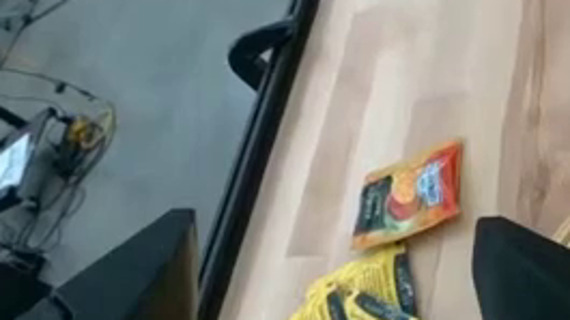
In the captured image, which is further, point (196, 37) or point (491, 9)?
point (196, 37)

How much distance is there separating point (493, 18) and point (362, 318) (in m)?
0.22

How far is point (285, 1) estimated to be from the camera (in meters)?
2.56

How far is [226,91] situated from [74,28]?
2.10 metres

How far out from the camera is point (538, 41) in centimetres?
42.6

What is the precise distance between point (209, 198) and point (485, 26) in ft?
6.03

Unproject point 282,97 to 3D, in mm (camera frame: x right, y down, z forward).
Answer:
(-2, -54, 593)

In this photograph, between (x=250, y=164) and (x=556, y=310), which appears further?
(x=250, y=164)

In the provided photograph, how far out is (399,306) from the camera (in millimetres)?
399

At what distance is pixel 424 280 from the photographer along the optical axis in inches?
15.75

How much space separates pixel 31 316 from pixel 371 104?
45.4 centimetres

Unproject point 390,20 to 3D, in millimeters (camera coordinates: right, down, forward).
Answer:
(83, -111, 546)

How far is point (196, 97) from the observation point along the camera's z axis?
2666 millimetres

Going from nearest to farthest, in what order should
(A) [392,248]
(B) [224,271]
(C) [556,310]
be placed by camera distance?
(C) [556,310], (A) [392,248], (B) [224,271]

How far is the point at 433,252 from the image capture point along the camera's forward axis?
40.6 cm

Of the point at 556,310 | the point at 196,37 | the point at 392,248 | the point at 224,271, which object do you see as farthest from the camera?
the point at 196,37

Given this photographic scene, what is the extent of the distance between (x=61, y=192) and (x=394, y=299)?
293.4 centimetres

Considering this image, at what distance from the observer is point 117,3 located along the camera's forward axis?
3922mm

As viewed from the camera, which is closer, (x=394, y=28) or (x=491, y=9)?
(x=491, y=9)

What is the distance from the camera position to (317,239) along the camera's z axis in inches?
18.98

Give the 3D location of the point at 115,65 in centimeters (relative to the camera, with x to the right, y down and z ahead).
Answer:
(-84.9, -47.4, 345.4)

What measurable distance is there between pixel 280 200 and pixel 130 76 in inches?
112.12

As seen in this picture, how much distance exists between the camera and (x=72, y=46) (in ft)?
13.44
